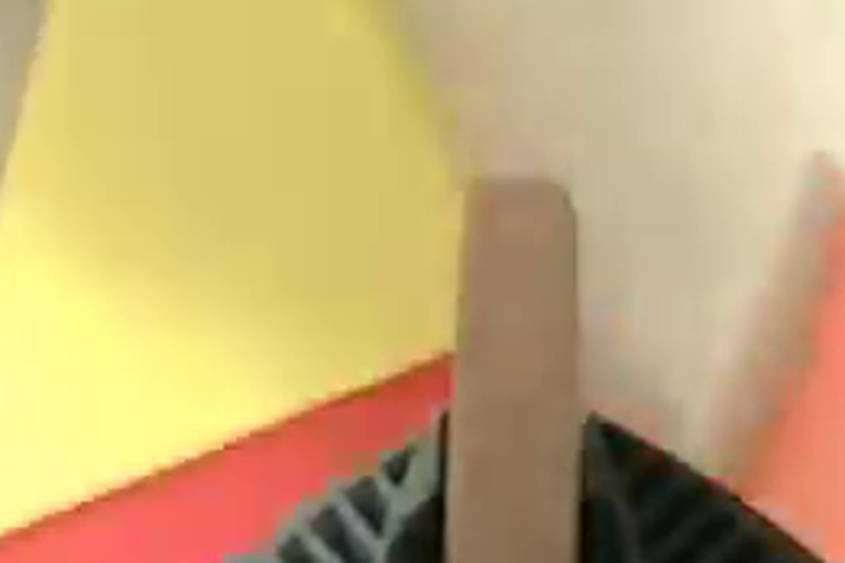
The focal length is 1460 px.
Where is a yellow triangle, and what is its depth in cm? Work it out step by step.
Position in the image: (225, 228)
Edge pixels: (32, 63), (447, 166)
Apparent span = √((447 − 32)² + (166 − 63)²) = 428 px
Real span ≈ 3.8 cm
Depth = focal length × real span / apparent span = 1460 × 3.8 / 428 = 13.0 cm
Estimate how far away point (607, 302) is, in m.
0.135
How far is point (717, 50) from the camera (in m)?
0.125
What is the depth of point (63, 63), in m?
0.130
